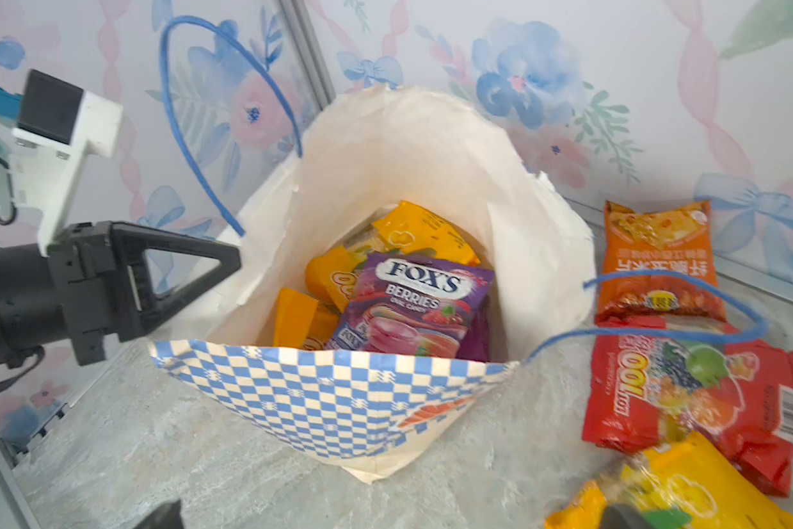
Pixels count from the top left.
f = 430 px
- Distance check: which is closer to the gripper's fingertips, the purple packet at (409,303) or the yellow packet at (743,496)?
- The purple packet
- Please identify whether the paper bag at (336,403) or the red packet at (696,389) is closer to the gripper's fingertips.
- The paper bag
